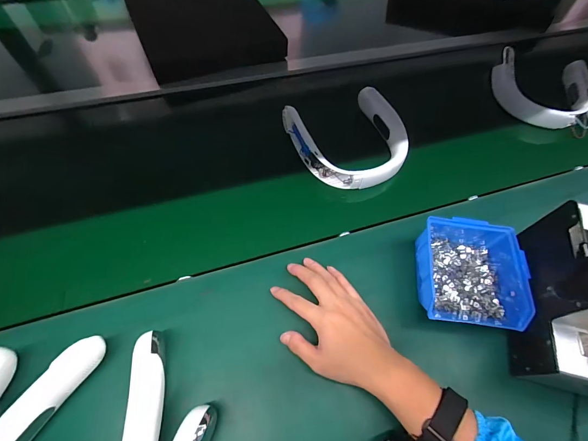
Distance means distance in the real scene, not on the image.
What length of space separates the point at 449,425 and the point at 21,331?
1.587 feet

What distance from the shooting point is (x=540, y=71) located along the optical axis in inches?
31.80

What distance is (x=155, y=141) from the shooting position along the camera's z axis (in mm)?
843

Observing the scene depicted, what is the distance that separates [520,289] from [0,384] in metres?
0.61

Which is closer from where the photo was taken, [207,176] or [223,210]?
[223,210]

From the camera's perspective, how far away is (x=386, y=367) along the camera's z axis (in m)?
0.34

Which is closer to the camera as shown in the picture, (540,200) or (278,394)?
(278,394)

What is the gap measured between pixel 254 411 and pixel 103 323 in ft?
0.69

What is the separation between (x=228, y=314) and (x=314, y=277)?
124 millimetres

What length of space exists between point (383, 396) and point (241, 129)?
0.77 metres

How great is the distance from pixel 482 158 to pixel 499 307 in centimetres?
26.5

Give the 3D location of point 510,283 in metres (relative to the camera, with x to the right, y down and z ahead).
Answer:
(0.293, 0.085, 0.403)

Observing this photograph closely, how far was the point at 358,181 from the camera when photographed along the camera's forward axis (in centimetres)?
50.5

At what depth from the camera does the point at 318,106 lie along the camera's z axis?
3.542 feet

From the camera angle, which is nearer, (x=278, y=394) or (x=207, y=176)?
(x=278, y=394)

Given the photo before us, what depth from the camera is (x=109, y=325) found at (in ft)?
1.27

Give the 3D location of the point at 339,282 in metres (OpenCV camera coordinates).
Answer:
(0.062, 0.083, 0.416)

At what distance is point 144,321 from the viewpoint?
402mm

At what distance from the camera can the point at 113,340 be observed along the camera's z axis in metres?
0.38

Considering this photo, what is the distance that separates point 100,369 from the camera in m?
0.37

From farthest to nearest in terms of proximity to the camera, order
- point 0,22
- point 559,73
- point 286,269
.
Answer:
point 0,22, point 559,73, point 286,269

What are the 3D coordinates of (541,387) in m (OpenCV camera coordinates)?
(0.308, 0.207, 0.373)

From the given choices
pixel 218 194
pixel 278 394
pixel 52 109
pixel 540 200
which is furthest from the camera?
pixel 52 109
